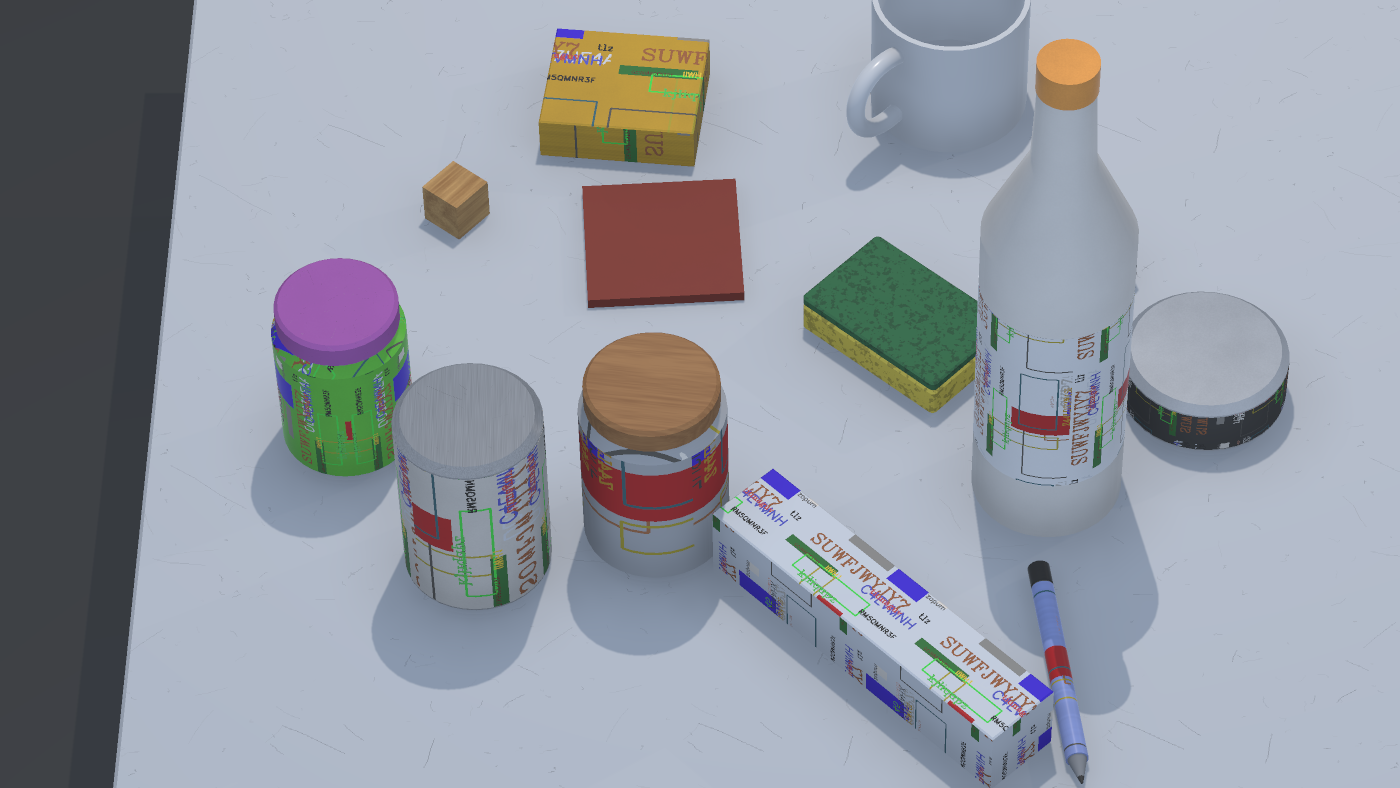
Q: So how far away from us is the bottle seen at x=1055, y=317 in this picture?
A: 2.39 meters
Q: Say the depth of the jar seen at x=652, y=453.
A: 2.43 meters
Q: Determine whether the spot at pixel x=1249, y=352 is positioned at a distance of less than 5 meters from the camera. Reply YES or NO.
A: YES
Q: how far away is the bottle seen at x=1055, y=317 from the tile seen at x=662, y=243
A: 0.32 meters
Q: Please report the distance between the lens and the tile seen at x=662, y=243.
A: 2.64 meters
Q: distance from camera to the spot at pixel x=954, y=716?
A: 2.40 meters
